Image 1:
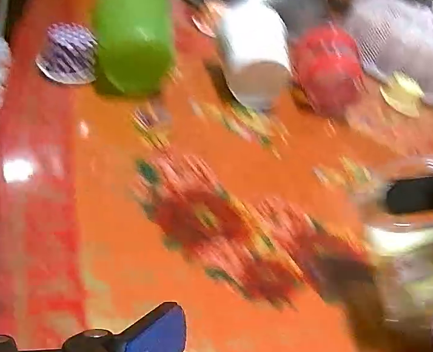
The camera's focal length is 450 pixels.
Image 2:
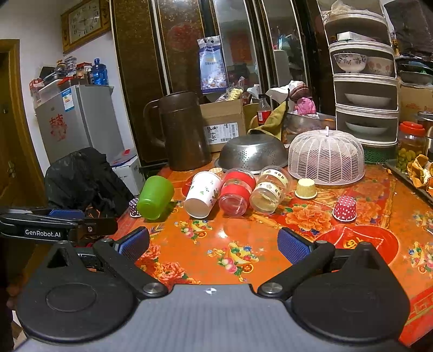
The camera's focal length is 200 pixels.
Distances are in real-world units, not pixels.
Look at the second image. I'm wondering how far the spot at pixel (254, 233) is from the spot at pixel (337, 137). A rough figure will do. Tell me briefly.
Around 32 cm.
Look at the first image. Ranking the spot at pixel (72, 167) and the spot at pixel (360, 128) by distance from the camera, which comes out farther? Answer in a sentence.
My answer is the spot at pixel (360, 128).
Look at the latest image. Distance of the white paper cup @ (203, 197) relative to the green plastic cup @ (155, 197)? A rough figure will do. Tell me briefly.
About 10 cm.
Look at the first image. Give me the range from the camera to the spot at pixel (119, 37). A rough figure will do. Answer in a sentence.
That's 32 cm.
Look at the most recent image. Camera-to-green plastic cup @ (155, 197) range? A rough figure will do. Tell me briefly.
Roughly 40 cm.
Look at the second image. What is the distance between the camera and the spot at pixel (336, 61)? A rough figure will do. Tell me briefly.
About 43 cm from the camera.
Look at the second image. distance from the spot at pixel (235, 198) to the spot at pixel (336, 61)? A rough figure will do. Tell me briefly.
51 cm or so.
